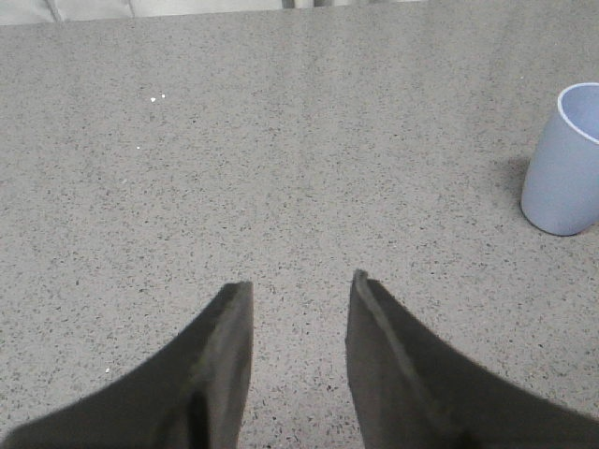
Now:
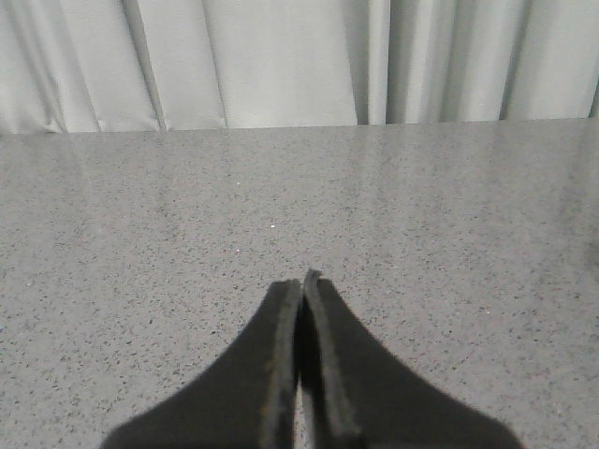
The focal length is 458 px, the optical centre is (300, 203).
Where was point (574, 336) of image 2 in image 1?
[465, 266]
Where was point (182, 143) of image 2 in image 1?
[83, 41]
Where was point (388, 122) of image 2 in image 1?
[316, 4]
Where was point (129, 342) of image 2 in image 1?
[60, 307]
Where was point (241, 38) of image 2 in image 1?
out of view
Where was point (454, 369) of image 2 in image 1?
hidden
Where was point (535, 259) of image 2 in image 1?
[444, 184]
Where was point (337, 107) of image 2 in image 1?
out of view
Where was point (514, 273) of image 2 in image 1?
[423, 201]
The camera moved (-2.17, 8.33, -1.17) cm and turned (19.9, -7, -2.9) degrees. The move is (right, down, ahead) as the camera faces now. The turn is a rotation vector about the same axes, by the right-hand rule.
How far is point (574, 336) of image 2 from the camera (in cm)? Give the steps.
Match in image 1: (465, 266)
Lens distortion: small
Corrected for the turn = (465, 266) rotated by (-19.9, 7, 2.9) degrees = (550, 466)
Disparity in y = 466 - 336 = 130 px
Pixels from centre = 466 - 203 = 263 px
Depth = (focal length × move down - pixels from centre × move ahead) / disparity = (458 × 8.33 - 263 × (-1.17)) / 130 = (3815.14 - (-307.71)) / 130 = 4122.85 / 130 = 31.7 cm
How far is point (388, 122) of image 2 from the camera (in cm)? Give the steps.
Match in image 1: (316, 4)
Lens distortion: small
Corrected for the turn = (316, 4) rotated by (-19.9, 7, 2.9) degrees = (375, 175)
Disparity in y = 175 - 122 = 53 px
Pixels from centre = 175 - 203 = -28 px
Depth = (focal length × move down - pixels from centre × move ahead) / disparity = (458 × 8.33 - (-28) × (-1.17)) / 53 = (3815.14 - 32.76) / 53 = 3782.38 / 53 = 71.4 cm
